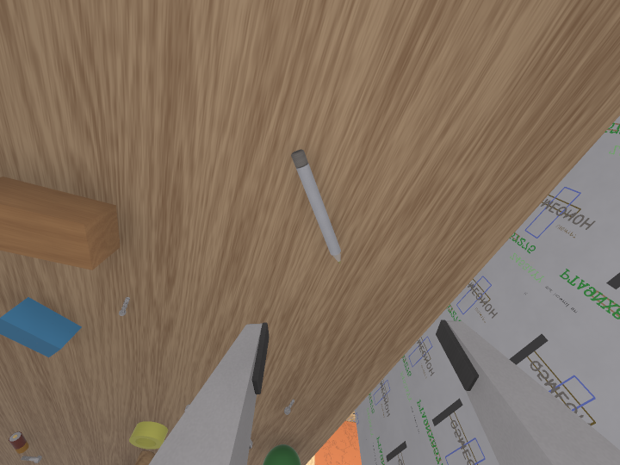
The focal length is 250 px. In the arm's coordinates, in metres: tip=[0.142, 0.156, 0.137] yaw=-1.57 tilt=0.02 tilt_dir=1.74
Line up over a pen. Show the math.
Pen: pixel (316, 202)
Going straight down, the gripper lands at: (334, 221)
Error right in the picture ≈ -0.016 m
Error up in the picture ≈ 0.021 m
Picture right, in the arm's axes = (cos(yaw), sin(yaw)) = (cos(-1.57), sin(-1.57)) = (0.001, -1.000)
Picture up, in the arm's axes = (-sin(yaw), cos(yaw)) = (1.000, 0.001)
Move = error right · picture right + error up · picture up = -0.016 · (0.001, -1.000) + 0.021 · (1.000, 0.001) = (0.021, 0.016) m
Goal = tip + move = (0.142, 0.156) + (0.021, 0.016) = (0.163, 0.172) m
Distance to move = √(0.021² + 0.016²) = 0.026 m
Lined up to begin with (within 0.02 m)? 0.026 ≥ 0.02, so no
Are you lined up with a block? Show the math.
Block: pixel (56, 225)
Going straight down, the gripper lands at: (334, 221)
Error right in the picture ≈ -0.202 m
Error up in the picture ≈ 0.014 m
Picture right, in the arm's axes = (cos(yaw), sin(yaw)) = (cos(-1.57), sin(-1.57)) = (0.001, -1.000)
Picture up, in the arm's axes = (-sin(yaw), cos(yaw)) = (1.000, 0.001)
Move = error right · picture right + error up · picture up = -0.202 · (0.001, -1.000) + 0.014 · (1.000, 0.001) = (0.014, 0.202) m
Goal = tip + move = (0.142, 0.156) + (0.014, 0.202) = (0.156, 0.358) m
Distance to move = √(0.014² + 0.202²) = 0.202 m
Lined up (within 0.02 m)? 0.202 ≥ 0.02, so no
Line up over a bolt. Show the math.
Bolt: pixel (124, 306)
Going straight down, the gripper lands at: (334, 221)
Error right in the picture ≈ -0.216 m
Error up in the picture ≈ -0.099 m
Picture right, in the arm's axes = (cos(yaw), sin(yaw)) = (cos(-1.57), sin(-1.57)) = (0.001, -1.000)
Picture up, in the arm's axes = (-sin(yaw), cos(yaw)) = (1.000, 0.001)
Move = error right · picture right + error up · picture up = -0.216 · (0.001, -1.000) + (-0.099) · (1.000, 0.001) = (-0.099, 0.216) m
Goal = tip + move = (0.142, 0.156) + (-0.099, 0.216) = (0.043, 0.372) m
Distance to move = √((-0.099)² + 0.216²) = 0.238 m
Lined up to begin with (within 0.02 m)? 0.238 ≥ 0.02, so no
